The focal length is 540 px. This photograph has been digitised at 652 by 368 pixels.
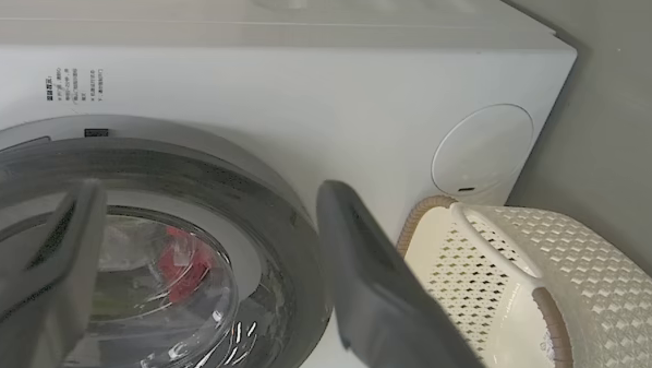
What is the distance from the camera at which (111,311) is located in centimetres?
63.7

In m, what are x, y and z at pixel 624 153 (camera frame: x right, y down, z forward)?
(0.244, -0.029, 0.512)

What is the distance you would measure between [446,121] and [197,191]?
9.24 inches

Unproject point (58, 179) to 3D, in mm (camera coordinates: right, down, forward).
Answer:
(-196, 0, 365)

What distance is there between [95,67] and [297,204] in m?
0.20

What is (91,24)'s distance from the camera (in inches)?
14.72

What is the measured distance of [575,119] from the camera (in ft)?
1.80

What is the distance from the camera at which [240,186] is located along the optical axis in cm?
41.6

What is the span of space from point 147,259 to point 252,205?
10.49 inches

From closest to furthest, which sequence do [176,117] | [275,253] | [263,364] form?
[176,117] → [275,253] → [263,364]

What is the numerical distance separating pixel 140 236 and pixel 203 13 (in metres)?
0.29

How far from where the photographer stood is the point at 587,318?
0.42 meters

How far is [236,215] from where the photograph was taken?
44.1 cm

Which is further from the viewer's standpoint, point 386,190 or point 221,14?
point 386,190

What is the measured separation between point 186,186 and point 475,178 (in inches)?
11.76

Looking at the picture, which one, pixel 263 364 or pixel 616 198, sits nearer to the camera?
pixel 616 198

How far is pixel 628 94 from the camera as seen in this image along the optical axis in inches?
19.67

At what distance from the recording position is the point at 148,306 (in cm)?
65.8

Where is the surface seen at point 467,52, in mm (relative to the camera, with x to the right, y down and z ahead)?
(115, -109, 469)

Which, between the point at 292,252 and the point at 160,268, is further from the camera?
the point at 160,268

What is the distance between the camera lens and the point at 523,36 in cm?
51.5

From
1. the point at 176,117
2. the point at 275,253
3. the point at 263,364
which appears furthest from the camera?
the point at 263,364

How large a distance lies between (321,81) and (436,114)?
120 mm
